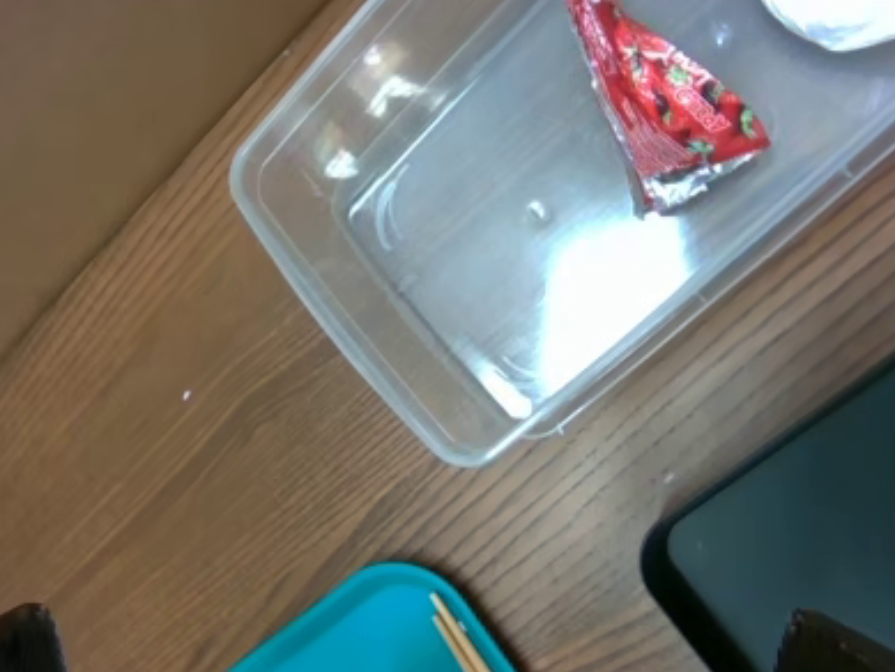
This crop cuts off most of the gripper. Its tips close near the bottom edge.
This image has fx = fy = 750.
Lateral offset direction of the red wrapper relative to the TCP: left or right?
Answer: right
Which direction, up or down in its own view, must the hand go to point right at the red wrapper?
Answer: up
